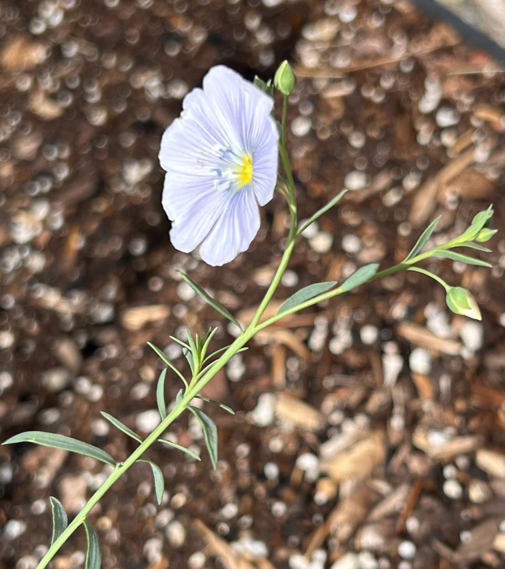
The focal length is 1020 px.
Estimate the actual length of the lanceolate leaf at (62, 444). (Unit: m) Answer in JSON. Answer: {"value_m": 0.02}
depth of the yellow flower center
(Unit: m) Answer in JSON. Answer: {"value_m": 0.17}
